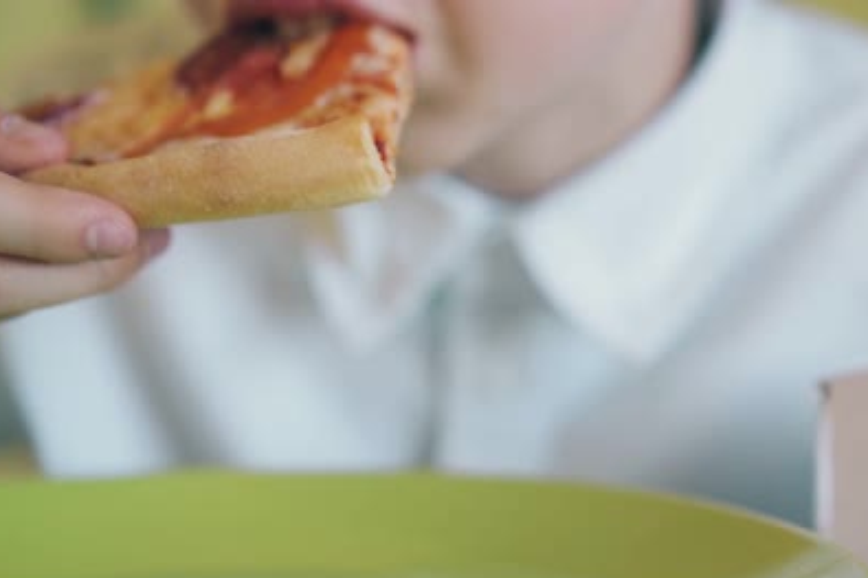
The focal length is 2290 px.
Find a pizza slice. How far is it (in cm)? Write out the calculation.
Position in the image: (245, 121)
Edge pixels: (29, 174), (412, 91)
Span in pixels = sqrt((412 - 29)**2 + (174 - 91)**2) = 392 px
Real span ~ 10.8 cm
Depth = focal length * real span / span in pixels = 2290 * 10.8 / 392 = 63.1 cm
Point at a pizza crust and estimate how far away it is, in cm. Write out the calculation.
Position in the image: (236, 174)
Edge pixels: (29, 179), (385, 165)
Span in pixels = sqrt((385 - 29)**2 + (179 - 165)**2) = 356 px
Real span ~ 8.8 cm
Depth = focal length * real span / span in pixels = 2290 * 8.8 / 356 = 56.6 cm
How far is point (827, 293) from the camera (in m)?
0.905
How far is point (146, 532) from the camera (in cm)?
60.0
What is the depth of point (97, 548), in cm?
59.3
